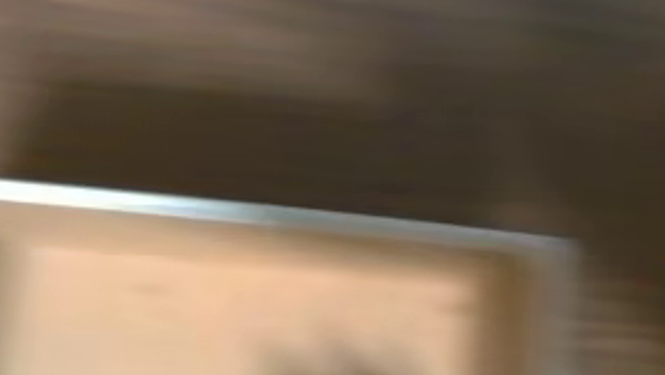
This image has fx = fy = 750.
How far apart, point to point, are the point at <316, 152> and the point at <624, 222>? [mm]
117
How distant is the point at <624, 330> from the point at <475, 26>? [mm]
127
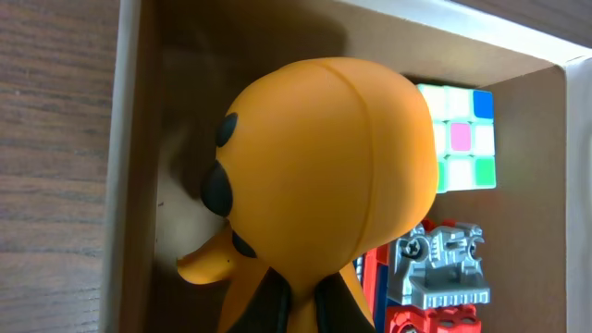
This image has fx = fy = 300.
How far apart, point to point, are the point at <206, 274> and the point at <451, 243>? [mm]
122
How distant is the point at <292, 127> from the point at <204, 275>? [mm]
84
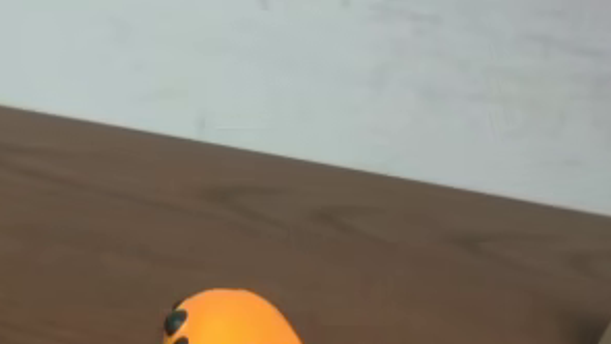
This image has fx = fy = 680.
How far apart, point to point, are the point at <247, 158> and the point at <135, 181>? [mm]
119
How distant is the point at <272, 204> from the point at <245, 133>? [mm]
104
